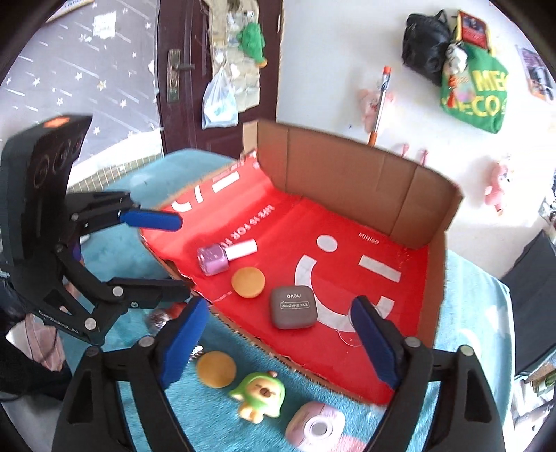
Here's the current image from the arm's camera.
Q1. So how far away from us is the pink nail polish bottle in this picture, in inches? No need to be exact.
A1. About 10 in

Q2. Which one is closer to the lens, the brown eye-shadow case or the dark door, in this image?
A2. The brown eye-shadow case

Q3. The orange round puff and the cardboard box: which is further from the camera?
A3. The cardboard box

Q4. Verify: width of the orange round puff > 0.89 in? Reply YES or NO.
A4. YES

